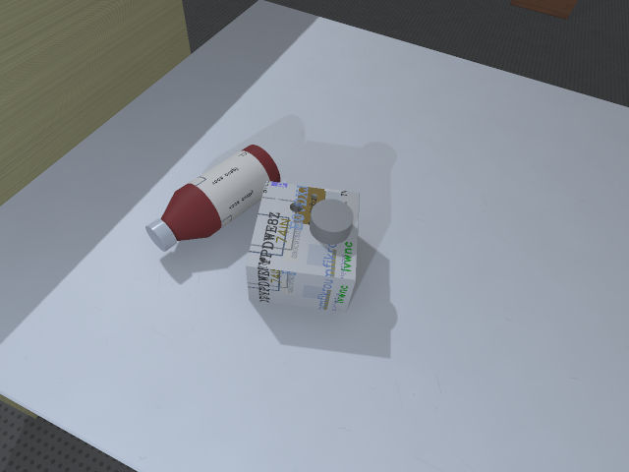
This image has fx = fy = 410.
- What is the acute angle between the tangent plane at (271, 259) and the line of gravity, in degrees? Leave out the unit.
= 90
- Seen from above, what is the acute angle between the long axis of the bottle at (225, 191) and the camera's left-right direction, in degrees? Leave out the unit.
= 48
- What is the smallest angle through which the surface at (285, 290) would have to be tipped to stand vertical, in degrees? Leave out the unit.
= 0
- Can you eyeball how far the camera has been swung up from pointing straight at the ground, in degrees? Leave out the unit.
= 37
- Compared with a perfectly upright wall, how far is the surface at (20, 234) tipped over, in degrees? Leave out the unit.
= 90
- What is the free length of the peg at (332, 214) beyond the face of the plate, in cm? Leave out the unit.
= 1.9
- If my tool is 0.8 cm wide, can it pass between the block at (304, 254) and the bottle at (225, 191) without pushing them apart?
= yes
